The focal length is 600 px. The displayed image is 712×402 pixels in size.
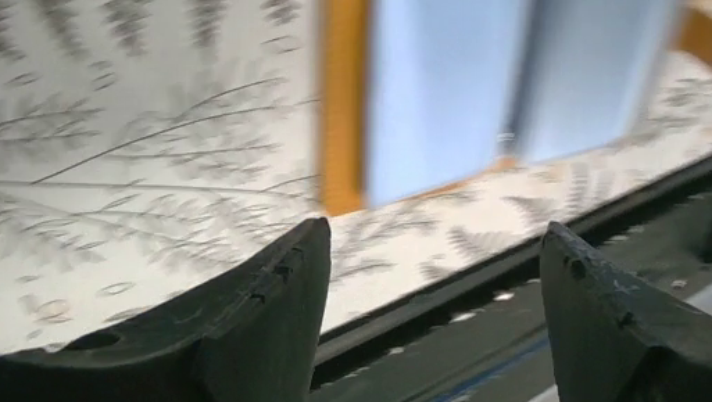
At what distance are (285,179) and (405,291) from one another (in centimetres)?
9.2

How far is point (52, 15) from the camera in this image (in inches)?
5.63

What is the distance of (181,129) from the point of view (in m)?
0.17

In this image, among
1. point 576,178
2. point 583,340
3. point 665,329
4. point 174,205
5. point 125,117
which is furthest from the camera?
point 576,178

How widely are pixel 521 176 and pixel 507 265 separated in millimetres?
57

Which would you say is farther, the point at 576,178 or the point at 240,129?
the point at 576,178

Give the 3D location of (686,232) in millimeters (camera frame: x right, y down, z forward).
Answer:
(220, 22, 373)

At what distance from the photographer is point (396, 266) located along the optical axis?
25.2 cm

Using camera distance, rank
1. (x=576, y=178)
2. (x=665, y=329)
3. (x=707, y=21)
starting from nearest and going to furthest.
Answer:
1. (x=665, y=329)
2. (x=707, y=21)
3. (x=576, y=178)

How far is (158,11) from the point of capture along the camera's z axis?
5.99 inches

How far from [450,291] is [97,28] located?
19.1 centimetres

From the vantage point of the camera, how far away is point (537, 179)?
265mm

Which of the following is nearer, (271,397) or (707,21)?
(271,397)

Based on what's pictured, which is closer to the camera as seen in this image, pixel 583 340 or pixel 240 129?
pixel 583 340

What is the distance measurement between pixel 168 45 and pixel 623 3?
158 mm

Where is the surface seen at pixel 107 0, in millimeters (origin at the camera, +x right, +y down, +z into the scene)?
(-58, -47, 146)

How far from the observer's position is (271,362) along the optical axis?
10.2 cm

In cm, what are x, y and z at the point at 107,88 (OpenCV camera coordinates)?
(-6.2, -2.9, 15.8)

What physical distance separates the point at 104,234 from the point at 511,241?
17.9 cm

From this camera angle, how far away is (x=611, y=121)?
9.51 inches

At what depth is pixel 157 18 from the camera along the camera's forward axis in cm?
15.3

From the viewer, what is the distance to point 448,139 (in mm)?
210

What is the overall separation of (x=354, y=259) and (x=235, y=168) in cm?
6.9
